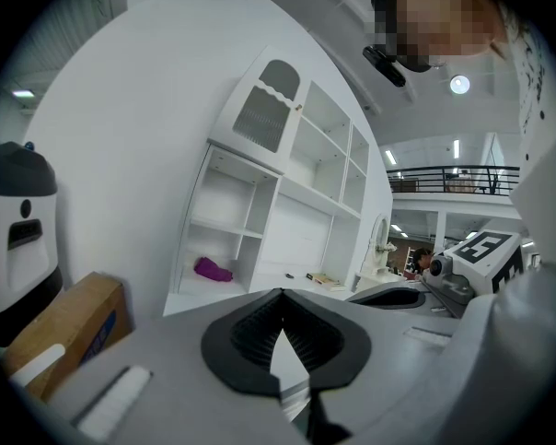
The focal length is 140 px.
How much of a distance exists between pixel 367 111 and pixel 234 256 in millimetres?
5743

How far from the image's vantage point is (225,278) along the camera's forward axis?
1.801ft

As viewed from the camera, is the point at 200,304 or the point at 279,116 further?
the point at 279,116

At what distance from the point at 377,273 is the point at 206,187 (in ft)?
6.664

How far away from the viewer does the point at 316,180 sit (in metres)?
0.902

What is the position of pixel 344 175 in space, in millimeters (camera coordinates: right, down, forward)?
(389, -276, 739)

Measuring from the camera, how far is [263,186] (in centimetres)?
60.8

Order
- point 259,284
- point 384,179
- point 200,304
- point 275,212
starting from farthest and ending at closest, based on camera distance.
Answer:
point 384,179
point 275,212
point 259,284
point 200,304

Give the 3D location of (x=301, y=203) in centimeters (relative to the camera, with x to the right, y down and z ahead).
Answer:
(15.1, -12.5, 88.0)

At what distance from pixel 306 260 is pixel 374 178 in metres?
1.370

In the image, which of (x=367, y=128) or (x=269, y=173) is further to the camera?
(x=367, y=128)

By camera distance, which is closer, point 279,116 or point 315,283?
point 279,116

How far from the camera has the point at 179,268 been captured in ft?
1.214

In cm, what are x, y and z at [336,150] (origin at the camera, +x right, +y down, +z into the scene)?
(33.5, -41.6, 71.1)

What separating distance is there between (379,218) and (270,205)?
173.1 centimetres

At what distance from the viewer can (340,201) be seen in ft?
2.392

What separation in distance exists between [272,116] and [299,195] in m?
0.407

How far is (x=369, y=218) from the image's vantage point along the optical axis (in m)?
1.450

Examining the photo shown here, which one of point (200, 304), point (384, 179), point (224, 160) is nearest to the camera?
point (200, 304)

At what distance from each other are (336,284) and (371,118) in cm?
543.1

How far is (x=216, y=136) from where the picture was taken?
1.208ft

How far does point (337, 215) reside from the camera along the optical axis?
95.3 centimetres

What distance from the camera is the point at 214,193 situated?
2.011ft
